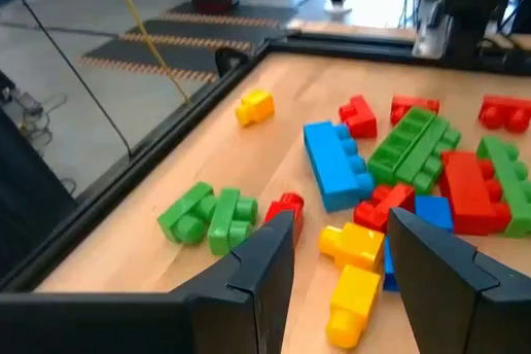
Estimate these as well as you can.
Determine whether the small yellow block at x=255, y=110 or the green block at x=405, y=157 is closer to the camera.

the green block

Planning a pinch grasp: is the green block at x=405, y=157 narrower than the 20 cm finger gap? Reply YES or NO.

YES

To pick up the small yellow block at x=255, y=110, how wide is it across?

6.0 cm

